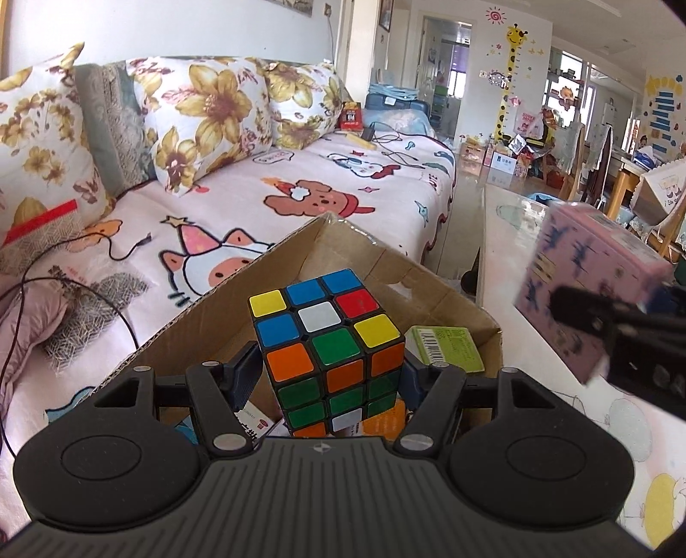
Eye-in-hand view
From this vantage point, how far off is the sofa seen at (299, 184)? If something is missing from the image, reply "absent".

around 84.5 cm

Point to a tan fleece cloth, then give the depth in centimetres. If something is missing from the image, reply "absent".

absent

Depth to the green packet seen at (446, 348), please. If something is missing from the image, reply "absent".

around 22.9 cm

